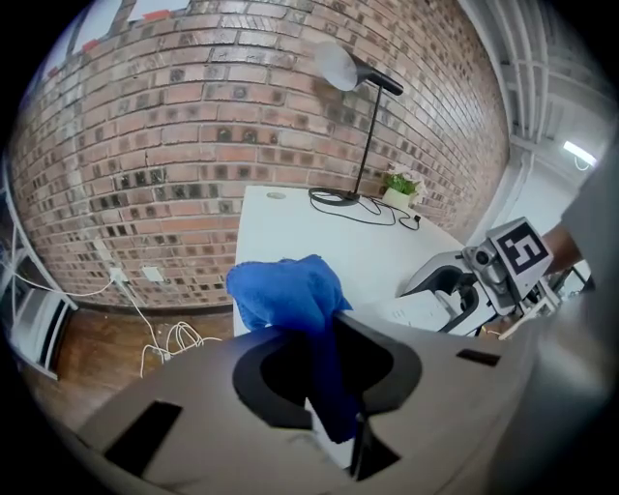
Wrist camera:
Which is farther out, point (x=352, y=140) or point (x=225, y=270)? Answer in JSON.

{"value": "point (x=225, y=270)"}

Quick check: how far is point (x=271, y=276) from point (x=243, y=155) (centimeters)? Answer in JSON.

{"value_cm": 45.5}

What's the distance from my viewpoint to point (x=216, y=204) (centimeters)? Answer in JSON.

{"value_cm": 42.6}

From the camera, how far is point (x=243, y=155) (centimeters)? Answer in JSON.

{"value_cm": 37.7}

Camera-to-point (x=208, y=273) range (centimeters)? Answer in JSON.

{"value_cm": 56.3}

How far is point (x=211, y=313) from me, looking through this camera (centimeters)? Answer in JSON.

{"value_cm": 71.0}

